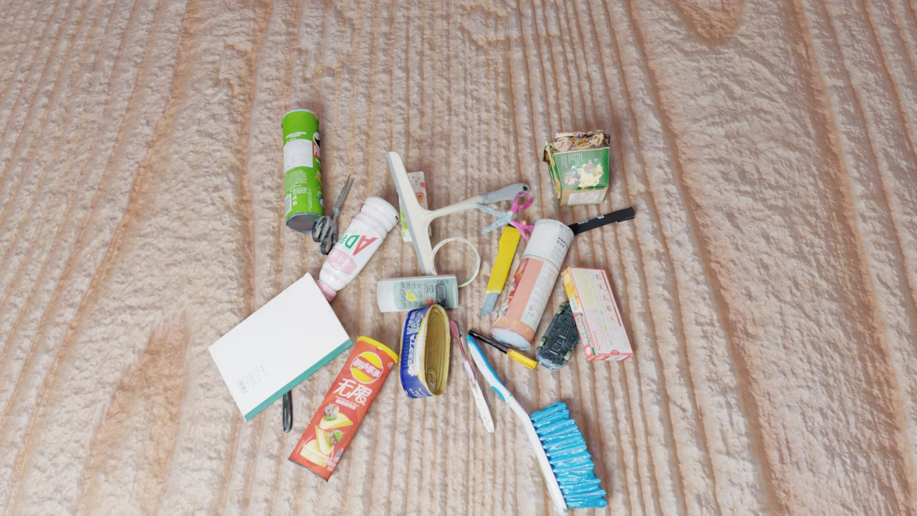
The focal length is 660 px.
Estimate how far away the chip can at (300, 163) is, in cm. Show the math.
Edge pixels: (300, 109), (305, 233)
Physical span across the line of sight: about 22.7 cm
Apparent span = sqrt((305 - 300)^2 + (233 - 109)^2) = 124 px
Distance = focal length * physical span / apparent span = 660 * 22.7 / 124 = 120.8 cm
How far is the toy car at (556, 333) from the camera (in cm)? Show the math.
Edge pixels: (569, 304), (538, 362)
Physical span across the line of sight: about 10.6 cm
Apparent span = sqrt((569 - 538)^2 + (362 - 304)^2) = 66 px
Distance = focal length * physical span / apparent span = 660 * 10.6 / 66 = 106.0 cm
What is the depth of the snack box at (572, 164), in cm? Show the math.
Edge pixels: (577, 131), (577, 205)
Physical span across the line of sight: about 13.0 cm
Apparent span = 205 - 131 = 74 px
Distance = focal length * physical span / apparent span = 660 * 13.0 / 74 = 115.9 cm
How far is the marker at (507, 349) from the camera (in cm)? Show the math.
Edge pixels: (468, 331), (536, 366)
Physical span across the line of sight: about 12.4 cm
Apparent span = sqrt((536 - 468)^2 + (366 - 331)^2) = 76 px
Distance = focal length * physical span / apparent span = 660 * 12.4 / 76 = 107.7 cm
